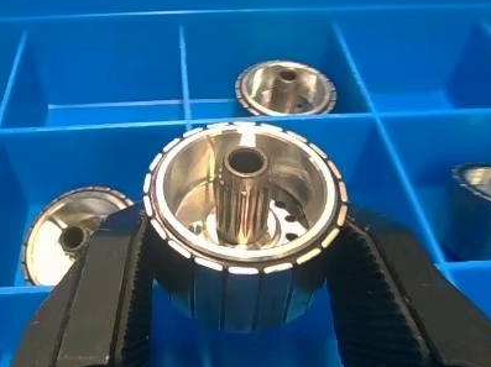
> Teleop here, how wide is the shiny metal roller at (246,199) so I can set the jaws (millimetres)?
Approximately 32 mm
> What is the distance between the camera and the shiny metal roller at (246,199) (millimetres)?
Approximately 85 mm
